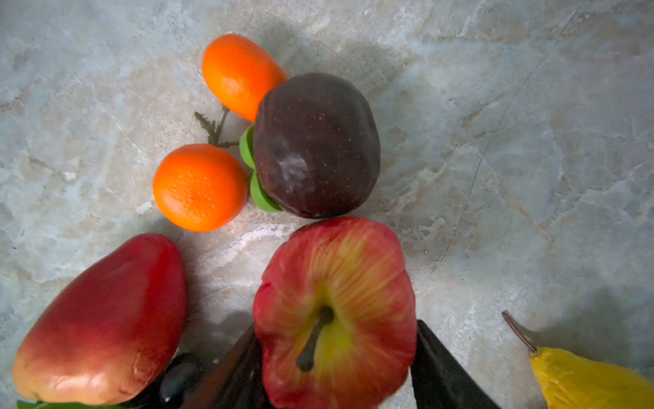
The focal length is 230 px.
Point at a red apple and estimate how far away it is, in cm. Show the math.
Location: (340, 283)
Endpoints: (255, 320), (415, 309)
Size in the image = sqrt((415 - 255)^2 + (320 - 309)^2) = 160 px
True size ≈ 5.5 cm
Depth = focal length * true size / size in the image = 230 * 5.5 / 160 = 7.9 cm
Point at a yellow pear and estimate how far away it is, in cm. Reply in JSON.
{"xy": [583, 382], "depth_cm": 11.1}
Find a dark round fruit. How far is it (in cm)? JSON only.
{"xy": [315, 145], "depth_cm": 8.6}
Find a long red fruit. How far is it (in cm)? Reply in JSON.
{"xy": [106, 319], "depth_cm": 10.2}
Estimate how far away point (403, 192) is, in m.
0.139
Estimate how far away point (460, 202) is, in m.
0.138
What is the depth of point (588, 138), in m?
0.135
